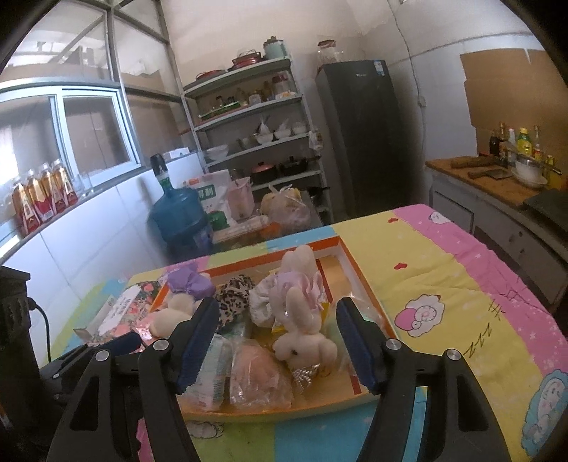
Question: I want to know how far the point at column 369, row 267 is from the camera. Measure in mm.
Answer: 285

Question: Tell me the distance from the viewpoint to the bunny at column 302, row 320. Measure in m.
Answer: 0.153

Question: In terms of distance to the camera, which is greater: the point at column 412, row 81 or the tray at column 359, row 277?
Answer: point at column 412, row 81

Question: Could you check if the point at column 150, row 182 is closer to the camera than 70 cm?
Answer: no

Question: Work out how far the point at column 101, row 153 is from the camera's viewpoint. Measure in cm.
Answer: 74.1

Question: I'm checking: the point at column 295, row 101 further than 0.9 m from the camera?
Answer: yes

